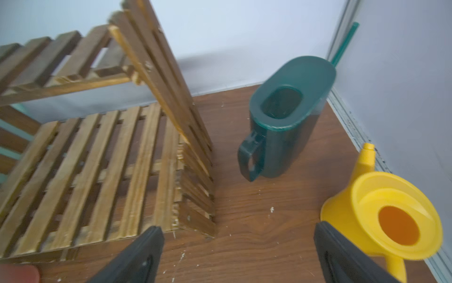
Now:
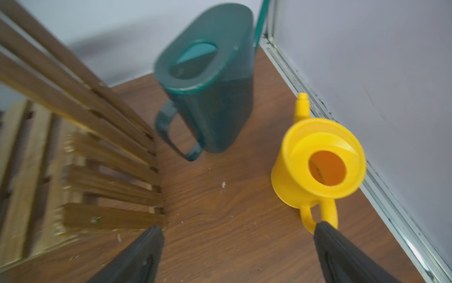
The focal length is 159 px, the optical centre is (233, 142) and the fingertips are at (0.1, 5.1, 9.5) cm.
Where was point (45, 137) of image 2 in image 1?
[154, 140]
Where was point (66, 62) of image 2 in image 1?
[181, 86]
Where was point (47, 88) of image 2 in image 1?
[175, 108]
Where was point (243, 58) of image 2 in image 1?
[319, 104]
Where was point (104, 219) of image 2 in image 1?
[192, 219]
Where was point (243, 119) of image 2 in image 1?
[298, 152]
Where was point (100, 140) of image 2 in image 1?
[191, 150]
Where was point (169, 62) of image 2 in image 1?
[261, 99]
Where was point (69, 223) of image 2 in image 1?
[180, 218]
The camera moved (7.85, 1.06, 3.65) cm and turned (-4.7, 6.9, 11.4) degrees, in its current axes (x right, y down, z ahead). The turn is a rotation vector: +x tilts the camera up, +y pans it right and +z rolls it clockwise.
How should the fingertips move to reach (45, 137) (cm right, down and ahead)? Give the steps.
Match in image 1: (154, 140)
Lens distortion: small
With the camera's turn undone = (154, 140) rotated by (4.7, -6.9, -11.4) degrees = (129, 145)
Disparity in x = 129 - 45 = 84 px
Pixels from centre = 129 - 233 = -104 px
Depth = (focal length * move right - pixels from centre * move ahead) / disparity = (159 * 7.85 - (-104) * 3.65) / 84 = (1248.15 - (-379.6)) / 84 = 1627.75 / 84 = 19.4 cm
Right of the camera ~ -23.1 cm
Down from the camera ~ -0.6 cm
Offset = (right, down, depth) - fingertips = (-23.1, -0.6, 19.4) - (0.1, 5.1, 9.5) = (-23.2, -5.7, 9.9) cm
Would closing now pinch that exact spot? no
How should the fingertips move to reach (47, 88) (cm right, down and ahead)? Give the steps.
Match in image 1: (175, 108)
Lens distortion: small
With the camera's turn undone = (175, 108) rotated by (4.7, -6.9, -11.4) degrees = (143, 107)
Disparity in x = 143 - 47 = 96 px
Pixels from centre = 143 - 233 = -90 px
Depth = (focal length * move right - pixels from centre * move ahead) / disparity = (159 * 7.85 - (-90) * 3.65) / 96 = (1248.15 - (-328.5)) / 96 = 1576.65 / 96 = 16.4 cm
Right of the camera ~ -19.4 cm
Down from the camera ~ -5.2 cm
Offset = (right, down, depth) - fingertips = (-19.4, -5.2, 16.4) - (0.1, 5.1, 9.5) = (-19.5, -10.3, 6.9) cm
Would closing now pinch that exact spot? no
